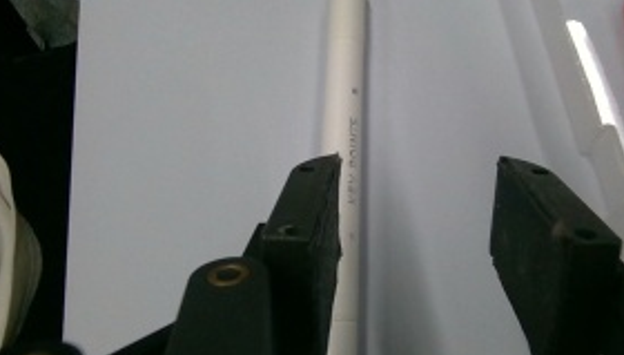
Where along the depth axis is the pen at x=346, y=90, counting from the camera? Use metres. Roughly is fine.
0.16m from the camera.
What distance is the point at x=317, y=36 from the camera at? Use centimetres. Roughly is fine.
I'd estimate 18cm.
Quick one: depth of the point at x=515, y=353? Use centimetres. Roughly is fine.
Depth: 13cm.
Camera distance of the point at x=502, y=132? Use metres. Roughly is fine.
The depth is 0.15m.
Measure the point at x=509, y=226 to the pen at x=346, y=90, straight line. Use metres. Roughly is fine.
It's about 0.08m.
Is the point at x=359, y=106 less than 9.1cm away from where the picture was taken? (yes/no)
no
